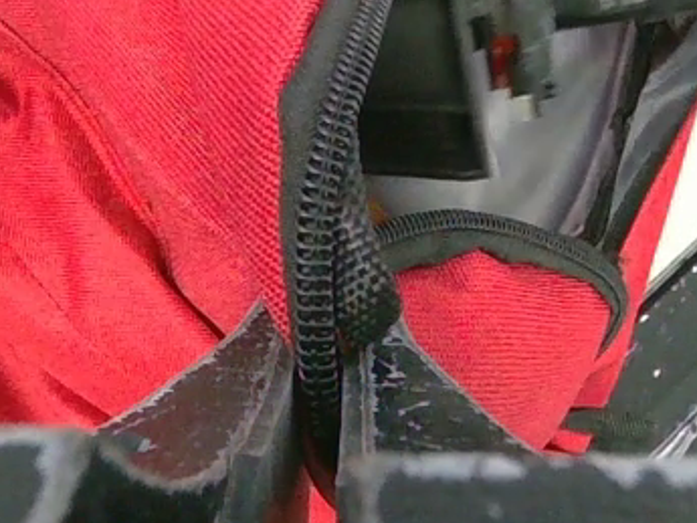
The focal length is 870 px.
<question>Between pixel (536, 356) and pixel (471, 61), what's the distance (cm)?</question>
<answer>~10.2 centimetres</answer>
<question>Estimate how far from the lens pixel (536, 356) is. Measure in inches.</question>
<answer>7.4 inches or so.</answer>
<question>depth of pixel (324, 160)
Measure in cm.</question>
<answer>Its depth is about 11.9 centimetres.</answer>
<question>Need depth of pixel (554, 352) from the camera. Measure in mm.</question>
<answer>Its depth is about 192 millimetres.</answer>
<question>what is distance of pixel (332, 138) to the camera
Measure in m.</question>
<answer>Approximately 0.120 metres.</answer>
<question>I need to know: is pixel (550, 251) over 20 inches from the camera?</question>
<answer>No.</answer>
